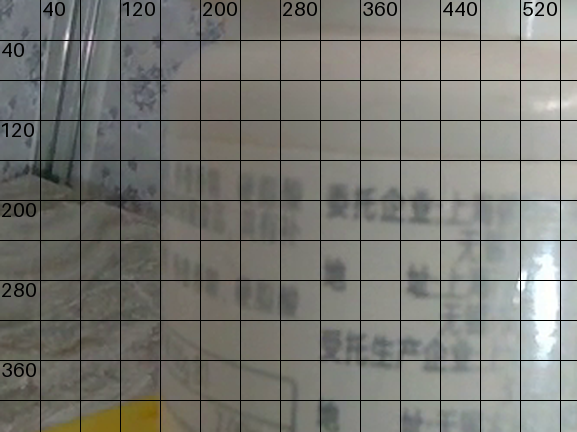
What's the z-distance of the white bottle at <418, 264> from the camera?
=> approximately 51 mm
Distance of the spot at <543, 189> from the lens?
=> approximately 50 mm
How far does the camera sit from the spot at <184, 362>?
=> approximately 64 mm
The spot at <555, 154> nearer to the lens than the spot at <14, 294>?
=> yes
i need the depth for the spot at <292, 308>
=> approximately 55 mm
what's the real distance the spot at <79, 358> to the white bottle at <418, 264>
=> approximately 430 mm
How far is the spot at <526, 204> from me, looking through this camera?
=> approximately 50 mm
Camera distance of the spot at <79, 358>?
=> approximately 450 mm
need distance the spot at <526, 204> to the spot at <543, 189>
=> approximately 2 mm
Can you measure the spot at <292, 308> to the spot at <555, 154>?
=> approximately 24 mm
